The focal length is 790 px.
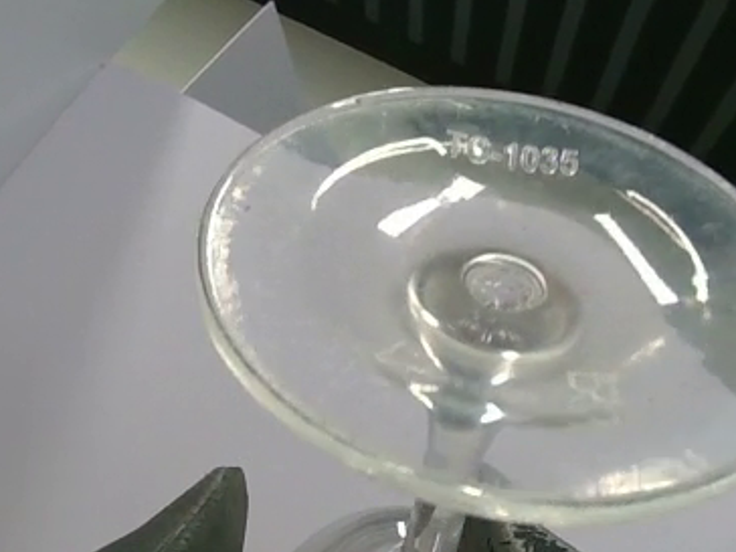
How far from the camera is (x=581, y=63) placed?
222.5cm

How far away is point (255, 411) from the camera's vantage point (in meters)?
0.740

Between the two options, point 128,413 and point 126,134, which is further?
point 126,134

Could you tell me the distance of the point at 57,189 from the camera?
2.786 ft

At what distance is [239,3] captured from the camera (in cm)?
275.5

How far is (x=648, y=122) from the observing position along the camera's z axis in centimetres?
227.4

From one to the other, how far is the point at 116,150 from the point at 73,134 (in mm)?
54

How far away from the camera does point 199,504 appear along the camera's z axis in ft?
0.386

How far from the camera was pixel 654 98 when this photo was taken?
219.1 cm

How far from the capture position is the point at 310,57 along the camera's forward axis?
8.790 ft

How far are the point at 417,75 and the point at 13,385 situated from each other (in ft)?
6.890

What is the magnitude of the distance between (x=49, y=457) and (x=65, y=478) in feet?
0.085

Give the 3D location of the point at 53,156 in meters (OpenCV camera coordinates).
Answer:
(-0.337, -0.126, 0.867)

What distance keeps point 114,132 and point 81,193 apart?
0.259 feet

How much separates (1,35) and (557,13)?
1.652m

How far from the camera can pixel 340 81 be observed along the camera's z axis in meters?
2.633

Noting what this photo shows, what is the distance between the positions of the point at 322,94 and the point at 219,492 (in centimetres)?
256.6

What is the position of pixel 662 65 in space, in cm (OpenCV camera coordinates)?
(76.4, -54.2, 206.6)

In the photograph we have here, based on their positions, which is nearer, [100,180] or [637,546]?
[637,546]

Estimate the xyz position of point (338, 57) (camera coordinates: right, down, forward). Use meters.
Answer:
(-0.095, -0.716, 2.679)

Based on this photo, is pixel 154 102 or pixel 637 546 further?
pixel 154 102
